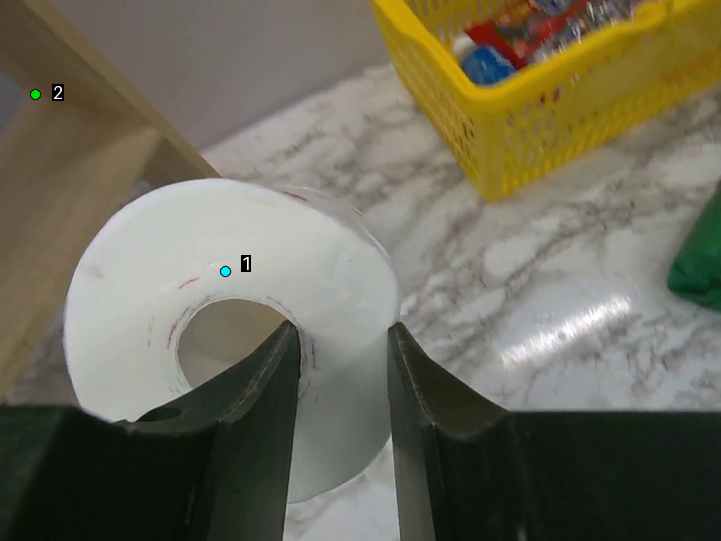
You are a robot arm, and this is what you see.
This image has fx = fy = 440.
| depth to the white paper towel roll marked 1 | 0.135m |
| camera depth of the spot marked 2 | 0.495m |
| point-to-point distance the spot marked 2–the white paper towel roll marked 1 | 0.529m |
